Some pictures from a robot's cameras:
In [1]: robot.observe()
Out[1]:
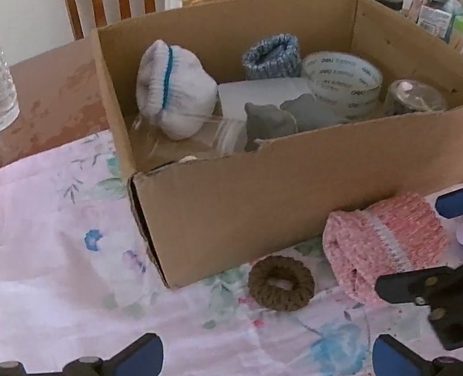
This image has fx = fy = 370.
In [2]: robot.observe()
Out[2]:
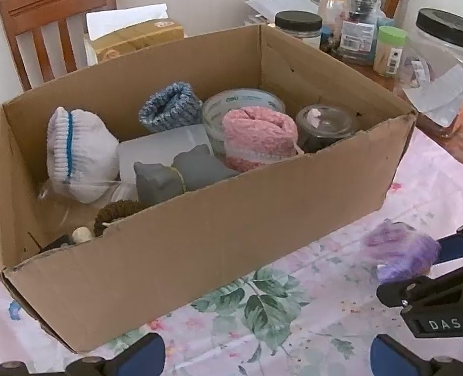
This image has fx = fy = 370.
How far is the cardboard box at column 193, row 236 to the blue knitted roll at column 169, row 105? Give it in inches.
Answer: 7.0 inches
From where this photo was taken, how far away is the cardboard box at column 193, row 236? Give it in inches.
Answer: 8.1 inches
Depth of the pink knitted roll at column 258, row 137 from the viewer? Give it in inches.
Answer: 11.2 inches
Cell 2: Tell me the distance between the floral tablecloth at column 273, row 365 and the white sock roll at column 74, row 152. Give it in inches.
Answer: 9.8 inches
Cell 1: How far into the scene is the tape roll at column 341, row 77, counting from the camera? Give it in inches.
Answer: 15.3 inches
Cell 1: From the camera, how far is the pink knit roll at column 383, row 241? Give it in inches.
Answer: 8.6 inches
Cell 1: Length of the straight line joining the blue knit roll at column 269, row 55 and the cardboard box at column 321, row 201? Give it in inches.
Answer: 6.9 inches
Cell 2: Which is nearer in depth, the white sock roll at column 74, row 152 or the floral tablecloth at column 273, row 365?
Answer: the floral tablecloth
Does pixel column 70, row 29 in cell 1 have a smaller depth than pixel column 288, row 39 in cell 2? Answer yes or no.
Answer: no
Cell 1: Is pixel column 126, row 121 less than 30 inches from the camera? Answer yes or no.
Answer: yes
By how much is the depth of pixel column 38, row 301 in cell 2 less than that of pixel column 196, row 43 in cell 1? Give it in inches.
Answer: 6.6 inches
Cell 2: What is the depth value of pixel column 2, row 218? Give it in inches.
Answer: 7.4 inches
